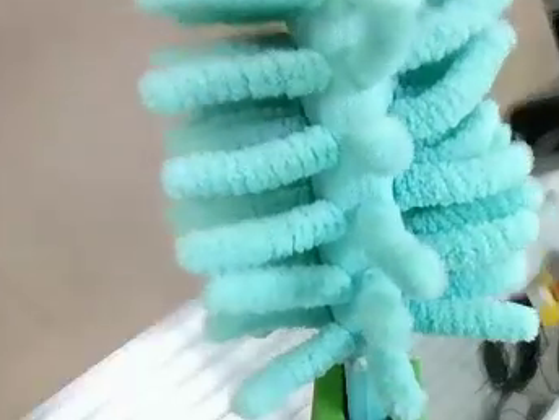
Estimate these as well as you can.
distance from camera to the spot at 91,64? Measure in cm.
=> 43.7 cm
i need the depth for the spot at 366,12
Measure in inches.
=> 3.7 in
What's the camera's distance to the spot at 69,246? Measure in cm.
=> 41.8 cm
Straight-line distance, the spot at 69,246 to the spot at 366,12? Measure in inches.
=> 14.6 in
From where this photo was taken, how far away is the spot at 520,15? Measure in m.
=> 0.793 m
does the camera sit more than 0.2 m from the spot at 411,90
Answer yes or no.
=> No
